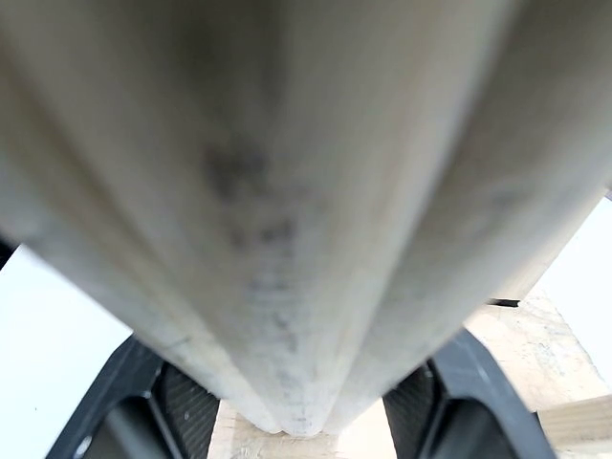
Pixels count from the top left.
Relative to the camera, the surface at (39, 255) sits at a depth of 0.05m.
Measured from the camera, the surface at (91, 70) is 0.05m away.
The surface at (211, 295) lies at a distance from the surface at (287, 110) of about 0.03m.
